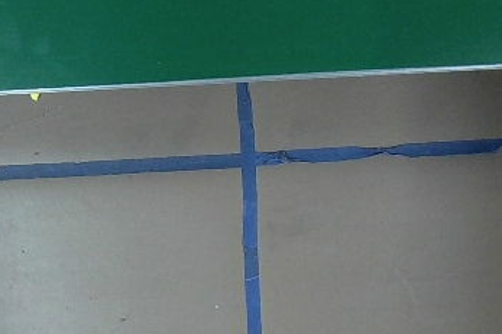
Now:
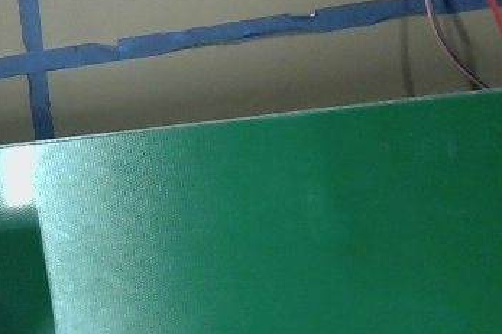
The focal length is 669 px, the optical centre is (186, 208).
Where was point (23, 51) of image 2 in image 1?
out of view
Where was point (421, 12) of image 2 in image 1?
out of view
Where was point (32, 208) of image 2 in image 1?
out of view
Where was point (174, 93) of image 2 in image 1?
out of view
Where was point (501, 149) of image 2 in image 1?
out of view
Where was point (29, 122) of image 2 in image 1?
out of view
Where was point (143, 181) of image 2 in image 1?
out of view
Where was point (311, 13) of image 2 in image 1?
out of view
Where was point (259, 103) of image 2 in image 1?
out of view
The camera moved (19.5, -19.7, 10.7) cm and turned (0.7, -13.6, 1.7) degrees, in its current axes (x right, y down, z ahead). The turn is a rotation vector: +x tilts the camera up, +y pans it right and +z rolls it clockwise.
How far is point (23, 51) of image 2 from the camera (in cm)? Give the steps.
Same point in image 1: out of view, so can't triangulate
Depth by eye ≈ 31.8 cm
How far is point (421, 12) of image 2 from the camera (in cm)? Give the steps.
Same point in image 1: out of view, so can't triangulate
Depth by eye ≈ 27.6 cm
